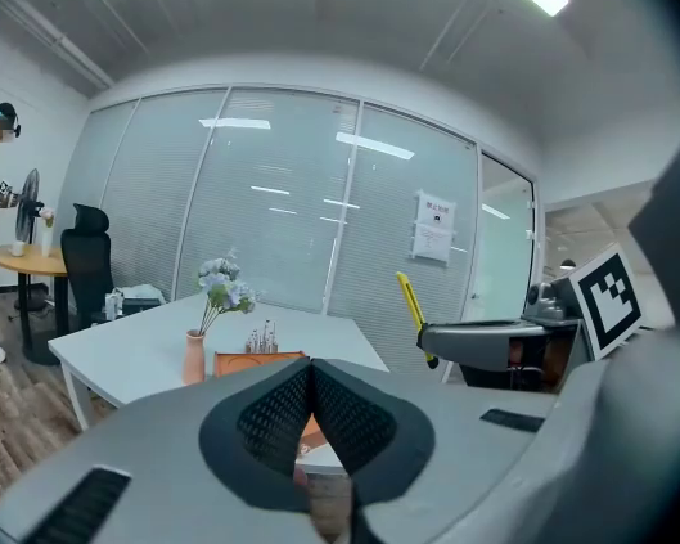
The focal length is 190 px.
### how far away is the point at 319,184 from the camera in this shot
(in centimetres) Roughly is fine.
125 cm

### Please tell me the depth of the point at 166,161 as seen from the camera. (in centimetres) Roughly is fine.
106 cm

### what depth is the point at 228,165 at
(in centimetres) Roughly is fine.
115 cm

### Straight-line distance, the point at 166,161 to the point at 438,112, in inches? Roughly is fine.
96 in

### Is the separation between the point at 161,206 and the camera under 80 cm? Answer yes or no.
no

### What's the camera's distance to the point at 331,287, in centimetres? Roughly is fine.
131 cm

